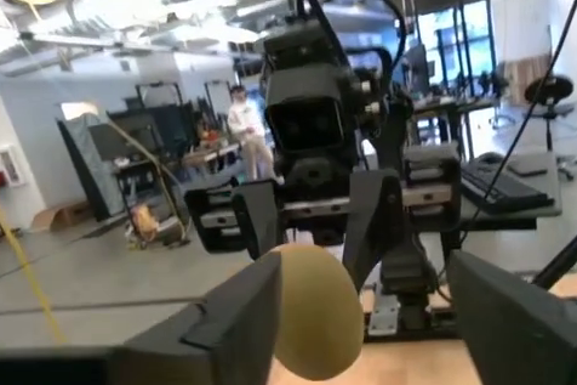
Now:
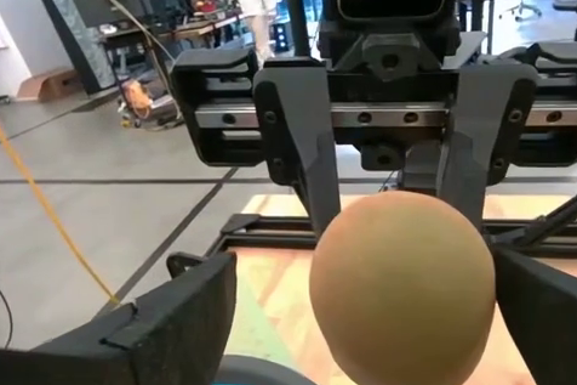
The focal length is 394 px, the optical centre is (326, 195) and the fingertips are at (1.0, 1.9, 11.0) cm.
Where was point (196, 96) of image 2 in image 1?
[203, 208]
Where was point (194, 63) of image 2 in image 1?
[199, 188]
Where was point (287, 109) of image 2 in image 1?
[250, 210]
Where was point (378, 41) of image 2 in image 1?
[304, 163]
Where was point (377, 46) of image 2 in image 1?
[304, 166]
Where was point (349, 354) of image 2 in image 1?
[286, 340]
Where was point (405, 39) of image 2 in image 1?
[319, 160]
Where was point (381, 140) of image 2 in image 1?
[324, 225]
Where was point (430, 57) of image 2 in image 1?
[342, 169]
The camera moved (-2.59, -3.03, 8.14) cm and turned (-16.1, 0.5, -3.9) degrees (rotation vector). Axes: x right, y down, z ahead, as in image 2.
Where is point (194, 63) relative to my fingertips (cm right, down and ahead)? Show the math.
Same point in image 1: (199, 188)
Lens distortion: small
With the camera's turn undone = (199, 188) rotated by (16.1, -0.5, 3.9) degrees = (194, 64)
Parallax in y = 64 - 63 = 1 px, too small to triangulate
Depth by eye ≈ 16.1 cm
Right of the camera = (x - centre x) * depth / focal length = (194 - 326) * 16.1 / 394 = -5.4 cm
Down from the camera = (y - centre y) * depth / focal length = (63 - 195) * 16.1 / 394 = -5.4 cm
From the fingertips = (right, down, depth) - fingertips = (-5.4, -5.4, 16.1) - (1.0, 1.9, 11.0) = (-6.4, -7.3, 5.1) cm
Between the fingers? no
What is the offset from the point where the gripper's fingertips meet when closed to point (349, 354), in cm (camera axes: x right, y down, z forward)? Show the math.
Same point in image 1: (286, 340)
Lens distortion: small
With the camera's turn undone = (286, 340) rotated by (16.1, -0.5, 3.9) degrees = (279, 221)
Parallax in y = 221 - 354 = -133 px
Pixels from centre = 221 - 195 = 26 px
Depth = (focal length * move down - pixels from centre * move ahead) / parallax = (394 * (-3.03) - 26 * 8.14) / (-133) = (-1193.82 - 211.64) / (-133) = -1405.46 / (-133) = 10.6 cm
Right of the camera = (x - centre x) * depth / focal length = (349 - 326) * 10.6 / 394 = 0.6 cm
Down from the camera = (y - centre y) * depth / focal length = (354 - 195) * 10.6 / 394 = 4.3 cm
From the fingertips = (right, down, depth) - fingertips = (0.6, 4.3, 10.6) - (1.0, 1.9, 11.0) = (-0.4, 2.4, -0.4) cm
Between the fingers? no
